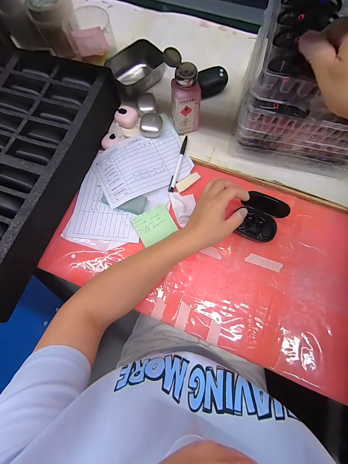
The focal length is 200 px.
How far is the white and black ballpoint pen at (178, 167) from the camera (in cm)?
44.1
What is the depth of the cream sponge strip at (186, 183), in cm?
43.5
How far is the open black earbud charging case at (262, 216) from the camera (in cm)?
37.8
